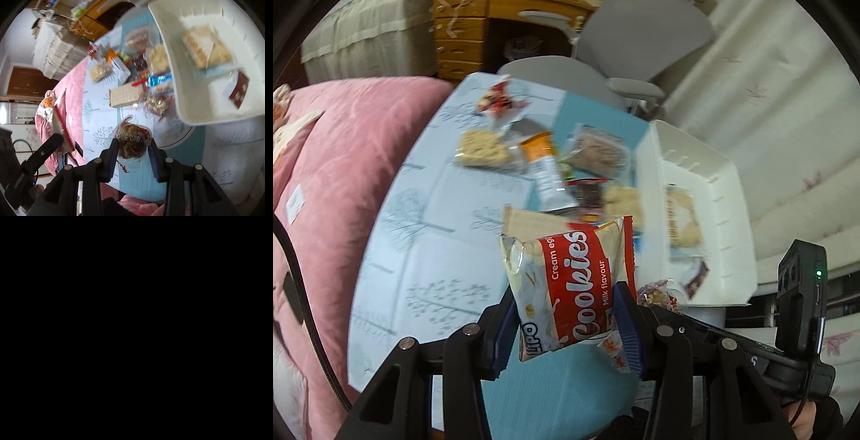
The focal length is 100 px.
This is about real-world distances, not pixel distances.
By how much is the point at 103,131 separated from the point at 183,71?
290 millimetres

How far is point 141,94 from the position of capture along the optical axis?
231 mm

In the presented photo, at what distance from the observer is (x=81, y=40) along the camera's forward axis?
1.017 metres

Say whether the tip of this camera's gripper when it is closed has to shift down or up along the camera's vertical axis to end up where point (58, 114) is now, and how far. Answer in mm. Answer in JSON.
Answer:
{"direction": "up", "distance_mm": 37}

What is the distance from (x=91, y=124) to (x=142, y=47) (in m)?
0.316

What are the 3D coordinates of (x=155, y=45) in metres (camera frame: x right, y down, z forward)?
(0.055, -0.169, 0.203)

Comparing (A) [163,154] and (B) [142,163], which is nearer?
(A) [163,154]

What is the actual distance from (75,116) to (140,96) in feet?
2.267

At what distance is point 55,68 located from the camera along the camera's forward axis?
1.409 meters

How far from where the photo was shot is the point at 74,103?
0.748m

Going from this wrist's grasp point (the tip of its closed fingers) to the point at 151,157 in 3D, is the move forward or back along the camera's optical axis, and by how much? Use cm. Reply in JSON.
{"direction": "back", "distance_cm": 3.3}

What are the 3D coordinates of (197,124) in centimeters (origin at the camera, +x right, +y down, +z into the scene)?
(7.9, 1.2, 10.5)

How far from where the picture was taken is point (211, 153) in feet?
0.489

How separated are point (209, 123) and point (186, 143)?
98 mm

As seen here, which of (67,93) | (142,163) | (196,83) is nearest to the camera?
(196,83)

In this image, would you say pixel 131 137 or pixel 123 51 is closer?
pixel 131 137

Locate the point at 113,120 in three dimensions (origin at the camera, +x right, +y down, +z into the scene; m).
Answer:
(-0.058, 0.019, 0.300)

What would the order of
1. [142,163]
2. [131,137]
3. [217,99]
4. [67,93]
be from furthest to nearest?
[67,93] → [142,163] → [217,99] → [131,137]

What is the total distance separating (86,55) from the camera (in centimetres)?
126.8

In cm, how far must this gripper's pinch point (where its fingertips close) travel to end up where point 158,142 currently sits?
11.0

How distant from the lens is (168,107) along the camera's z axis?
0.187 meters

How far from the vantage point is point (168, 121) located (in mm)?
209

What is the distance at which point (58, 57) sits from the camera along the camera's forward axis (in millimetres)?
1125

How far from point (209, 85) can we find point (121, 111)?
0.230 metres

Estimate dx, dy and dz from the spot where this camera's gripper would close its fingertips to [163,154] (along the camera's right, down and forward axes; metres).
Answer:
(0.029, 0.003, -0.039)

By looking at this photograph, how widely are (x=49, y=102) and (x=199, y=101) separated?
1.552m

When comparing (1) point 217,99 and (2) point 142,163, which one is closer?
(1) point 217,99
